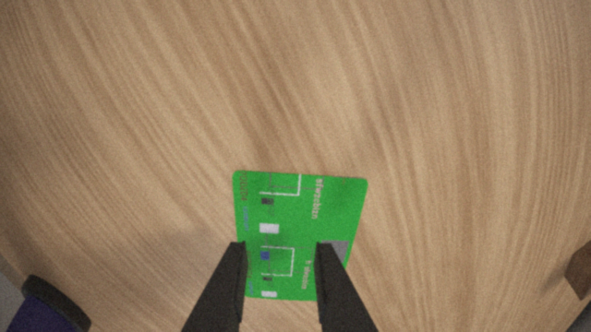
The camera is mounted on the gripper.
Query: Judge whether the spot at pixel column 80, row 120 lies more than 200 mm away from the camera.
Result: no
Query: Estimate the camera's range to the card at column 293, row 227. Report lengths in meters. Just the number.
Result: 0.116
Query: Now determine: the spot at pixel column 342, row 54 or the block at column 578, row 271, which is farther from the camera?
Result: block at column 578, row 271
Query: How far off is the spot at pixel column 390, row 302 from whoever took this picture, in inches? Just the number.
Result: 5.9
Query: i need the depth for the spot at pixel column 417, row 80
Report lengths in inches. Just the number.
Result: 3.4
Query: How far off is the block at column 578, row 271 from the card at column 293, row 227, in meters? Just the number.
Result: 0.264
